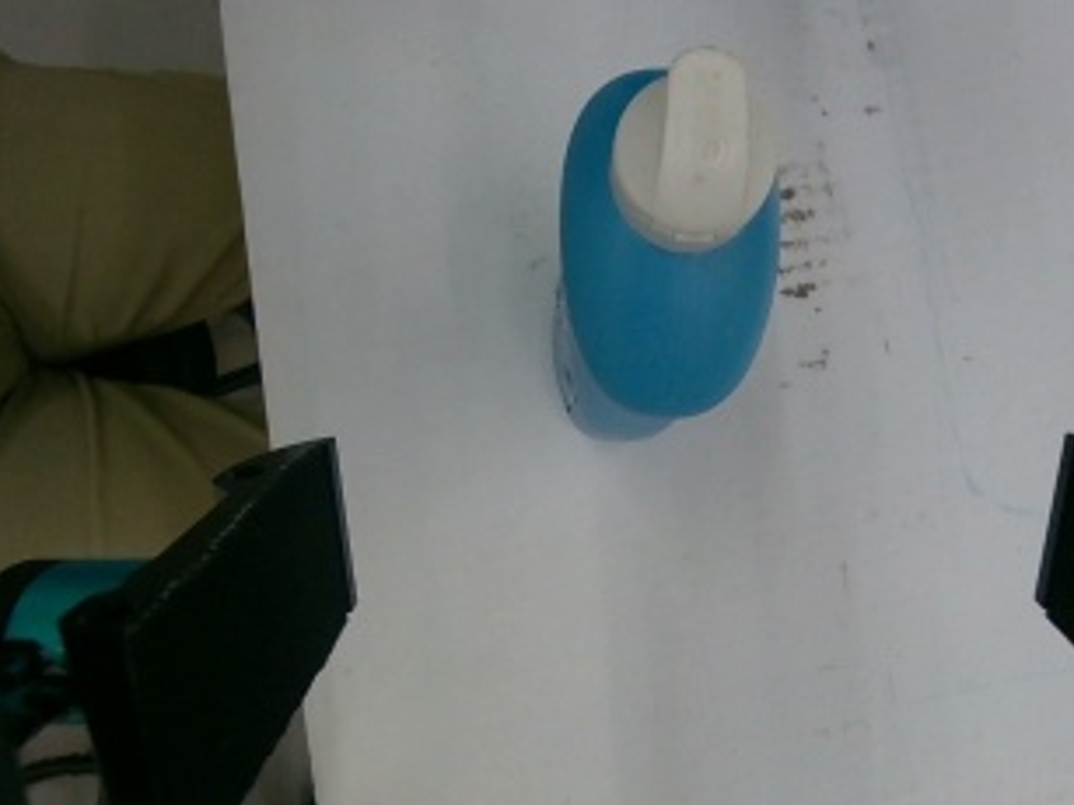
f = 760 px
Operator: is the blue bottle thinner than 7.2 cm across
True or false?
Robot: True.
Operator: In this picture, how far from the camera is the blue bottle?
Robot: 14.3 cm.
